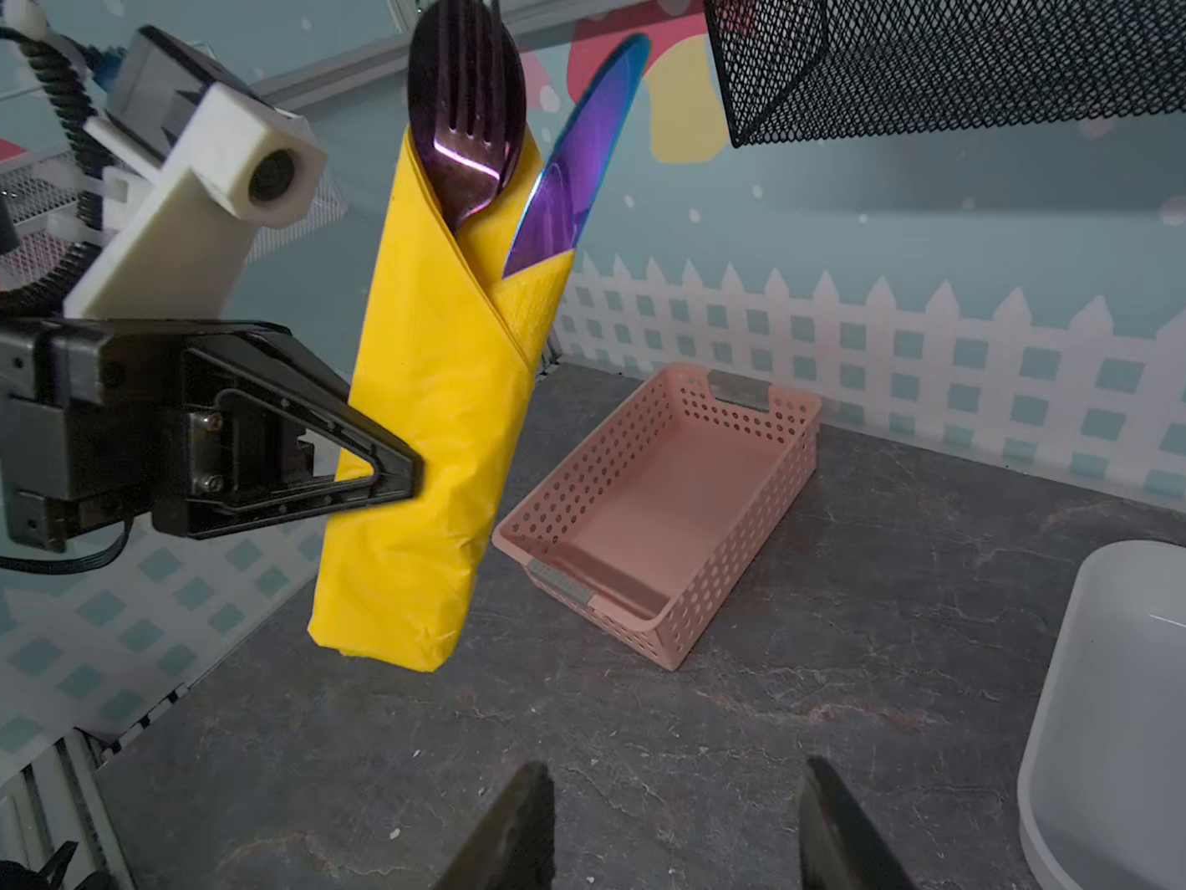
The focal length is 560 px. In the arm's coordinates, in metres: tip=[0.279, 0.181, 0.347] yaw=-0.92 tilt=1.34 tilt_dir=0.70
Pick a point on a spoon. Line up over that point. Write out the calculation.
Spoon: pixel (426, 65)
Where the gripper would land: below the image
Offset right in the image ≈ -0.056 m
Offset up in the image ≈ 0.172 m
Image right, in the arm's axes = (cos(yaw), sin(yaw)) = (cos(-0.92), sin(-0.92)) = (0.606, -0.796)
Image up, in the arm's axes = (-sin(yaw), cos(yaw)) = (0.796, 0.606)
Move = offset right × image right + offset up × image up = -0.056 × (0.606, -0.796) + 0.172 × (0.796, 0.606) = (0.103, 0.149) m
Goal = tip + move = (0.279, 0.181) + (0.103, 0.149) = (0.382, 0.330) m
Length of the move = √(0.103² + 0.149²) = 0.181 m
Lined up to begin with (within 0.02 m)? 0.181 ≥ 0.02, so no
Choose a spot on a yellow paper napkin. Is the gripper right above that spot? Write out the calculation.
Yellow paper napkin: pixel (443, 436)
Where the gripper would land: below the image
Offset right in the image ≈ -0.082 m
Offset up in the image ≈ 0.124 m
Image right, in the arm's axes = (cos(yaw), sin(yaw)) = (cos(-0.92), sin(-0.92)) = (0.606, -0.796)
Image up, in the arm's axes = (-sin(yaw), cos(yaw)) = (0.796, 0.606)
Move = offset right × image right + offset up × image up = -0.082 × (0.606, -0.796) + 0.124 × (0.796, 0.606) = (0.049, 0.140) m
Goal = tip + move = (0.279, 0.181) + (0.049, 0.140) = (0.328, 0.321) m
Length of the move = √(0.049² + 0.140²) = 0.148 m
Lined up (within 0.02 m)? 0.148 ≥ 0.02, so no
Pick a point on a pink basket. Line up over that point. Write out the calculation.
Pink basket: pixel (720, 590)
Where the gripper would land: below the image
Offset right in the image ≈ -0.016 m
Offset up in the image ≈ 0.290 m
Image right, in the arm's axes = (cos(yaw), sin(yaw)) = (cos(-0.92), sin(-0.92)) = (0.606, -0.796)
Image up, in the arm's axes = (-sin(yaw), cos(yaw)) = (0.796, 0.606)
Move = offset right × image right + offset up × image up = -0.016 × (0.606, -0.796) + 0.290 × (0.796, 0.606) = (0.221, 0.188) m
Goal = tip + move = (0.279, 0.181) + (0.221, 0.188) = (0.500, 0.369) m
Length of the move = √(0.221² + 0.188²) = 0.290 m
Lined up to begin with (within 0.02 m)? 0.290 ≥ 0.02, so no
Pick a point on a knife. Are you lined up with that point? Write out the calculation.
Knife: pixel (572, 166)
Where the gripper would land: below the image
Offset right in the image ≈ -0.017 m
Offset up in the image ≈ 0.158 m
Image right, in the arm's axes = (cos(yaw), sin(yaw)) = (cos(-0.92), sin(-0.92)) = (0.606, -0.796)
Image up, in the arm's axes = (-sin(yaw), cos(yaw)) = (0.796, 0.606)
Move = offset right × image right + offset up × image up = -0.017 × (0.606, -0.796) + 0.158 × (0.796, 0.606) = (0.115, 0.109) m
Goal = tip + move = (0.279, 0.181) + (0.115, 0.109) = (0.394, 0.290) m
Length of the move = √(0.115² + 0.109²) = 0.158 m
Lined up (within 0.02 m)? 0.158 ≥ 0.02, so no
